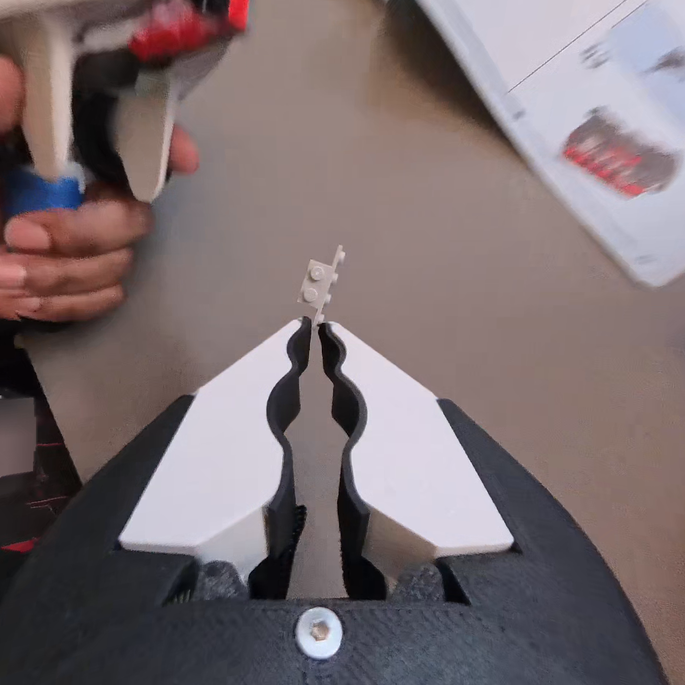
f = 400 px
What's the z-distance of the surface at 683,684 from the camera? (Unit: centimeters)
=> 14.2 cm
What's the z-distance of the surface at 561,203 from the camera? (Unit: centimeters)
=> 17.3 cm
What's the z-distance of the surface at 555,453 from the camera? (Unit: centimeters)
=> 16.2 cm
